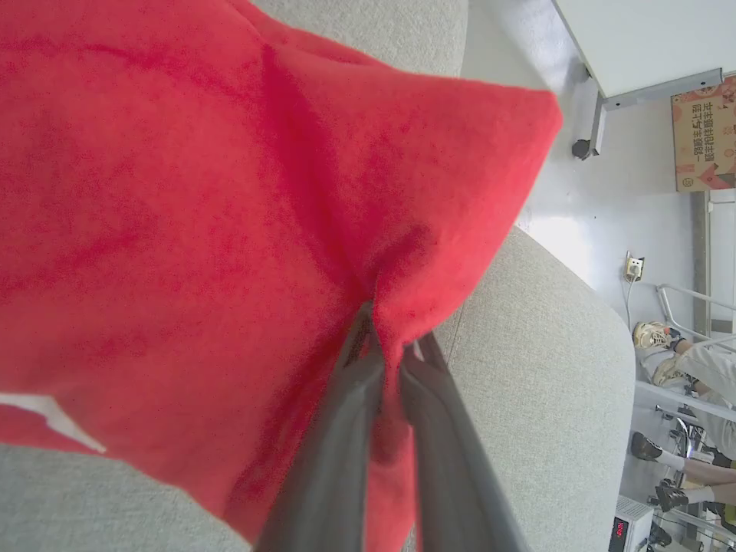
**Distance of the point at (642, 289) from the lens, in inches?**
Its depth is about 66.7 inches.

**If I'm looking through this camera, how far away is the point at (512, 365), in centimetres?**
It's about 34.2 centimetres away.

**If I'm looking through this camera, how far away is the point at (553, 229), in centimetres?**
114.1 centimetres.

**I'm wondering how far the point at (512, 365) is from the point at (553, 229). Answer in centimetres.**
They're about 93.8 centimetres apart.

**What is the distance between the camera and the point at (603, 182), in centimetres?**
About 136.7 centimetres.

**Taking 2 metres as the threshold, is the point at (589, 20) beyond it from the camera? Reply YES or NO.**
NO

